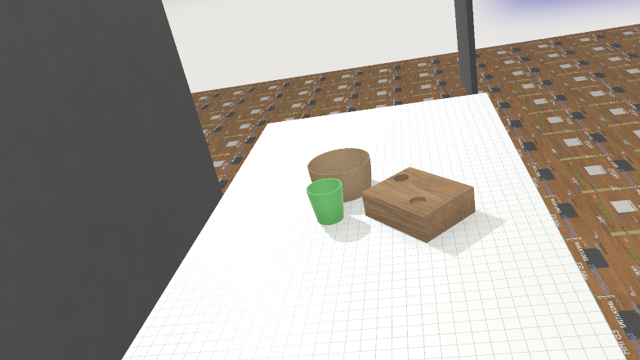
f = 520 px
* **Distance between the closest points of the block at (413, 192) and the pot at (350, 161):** 0.06 m
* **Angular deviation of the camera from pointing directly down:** 66 deg
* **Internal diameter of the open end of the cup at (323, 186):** 0.06 m
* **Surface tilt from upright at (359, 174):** 3 deg
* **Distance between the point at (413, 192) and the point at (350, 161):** 0.25 m
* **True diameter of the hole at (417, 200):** 0.03 m
